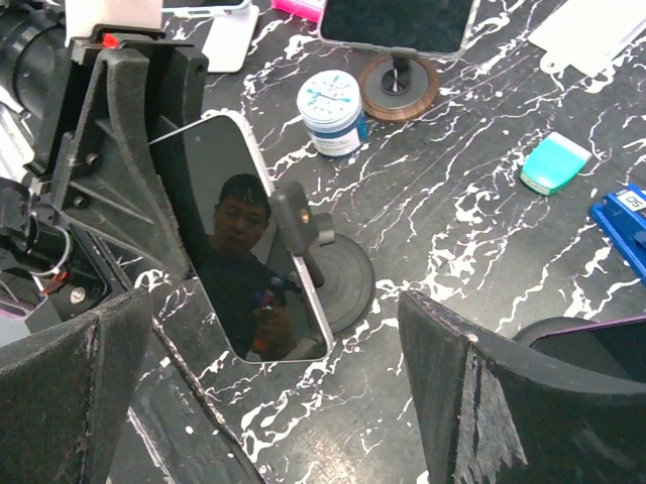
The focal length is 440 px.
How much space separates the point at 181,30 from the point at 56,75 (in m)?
0.48

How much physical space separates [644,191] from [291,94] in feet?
1.26

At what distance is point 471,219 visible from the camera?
44.4 cm

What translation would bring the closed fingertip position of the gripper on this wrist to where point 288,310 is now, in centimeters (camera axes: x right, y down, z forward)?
(-0.2, 1.9, 9.6)

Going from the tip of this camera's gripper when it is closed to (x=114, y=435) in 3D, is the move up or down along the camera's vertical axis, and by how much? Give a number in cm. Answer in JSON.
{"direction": "down", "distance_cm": 3.4}

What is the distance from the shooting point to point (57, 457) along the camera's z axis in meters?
0.09

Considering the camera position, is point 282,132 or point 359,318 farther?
point 282,132

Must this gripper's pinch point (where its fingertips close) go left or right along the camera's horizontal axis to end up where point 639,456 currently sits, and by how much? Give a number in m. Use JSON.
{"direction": "right", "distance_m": 0.054}

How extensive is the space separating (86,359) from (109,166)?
0.16 meters

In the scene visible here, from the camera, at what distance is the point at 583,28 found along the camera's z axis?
0.49 m

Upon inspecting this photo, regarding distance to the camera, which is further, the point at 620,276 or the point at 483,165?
the point at 483,165

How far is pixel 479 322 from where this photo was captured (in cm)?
41.0

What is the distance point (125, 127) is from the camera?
0.681ft

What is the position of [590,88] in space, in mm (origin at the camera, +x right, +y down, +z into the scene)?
(275, -159, 466)

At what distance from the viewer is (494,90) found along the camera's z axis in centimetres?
48.9

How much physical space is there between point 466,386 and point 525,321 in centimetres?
34.7

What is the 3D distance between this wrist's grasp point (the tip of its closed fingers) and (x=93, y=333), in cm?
6.0

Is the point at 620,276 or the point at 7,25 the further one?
the point at 620,276

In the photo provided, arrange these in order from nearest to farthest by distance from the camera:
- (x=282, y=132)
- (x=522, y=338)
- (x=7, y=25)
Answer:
(x=7, y=25)
(x=522, y=338)
(x=282, y=132)

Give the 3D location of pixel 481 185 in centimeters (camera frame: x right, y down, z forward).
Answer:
(16.0, -5.8, 45.4)

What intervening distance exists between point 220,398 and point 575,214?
0.39 meters

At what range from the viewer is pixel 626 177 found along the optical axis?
0.43 m

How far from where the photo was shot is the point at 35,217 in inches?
18.67

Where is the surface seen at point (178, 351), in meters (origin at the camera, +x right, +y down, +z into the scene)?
(-0.156, 0.118, 0.460)

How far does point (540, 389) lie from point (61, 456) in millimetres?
93

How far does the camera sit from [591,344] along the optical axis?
0.506 feet

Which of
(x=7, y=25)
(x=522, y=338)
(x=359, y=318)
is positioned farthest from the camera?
(x=359, y=318)
